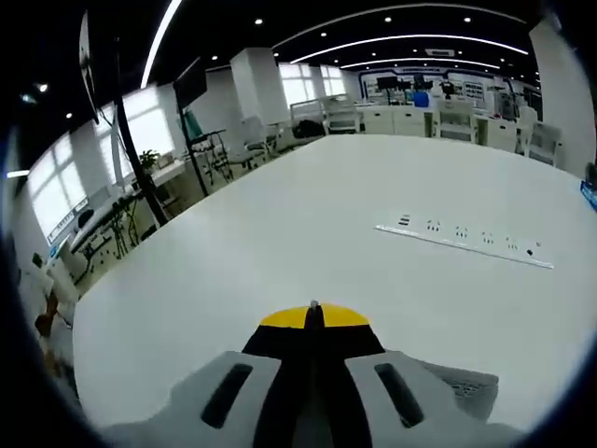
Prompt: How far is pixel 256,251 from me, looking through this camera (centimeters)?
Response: 26.7 centimeters

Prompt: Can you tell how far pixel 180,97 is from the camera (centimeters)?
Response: 122.5 centimeters

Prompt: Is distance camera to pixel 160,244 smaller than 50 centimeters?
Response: Yep

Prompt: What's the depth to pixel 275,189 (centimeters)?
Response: 44.7 centimeters

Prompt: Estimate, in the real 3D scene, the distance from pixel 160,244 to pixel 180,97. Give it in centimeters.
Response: 164.4 centimeters

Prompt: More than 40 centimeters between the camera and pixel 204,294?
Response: Nope

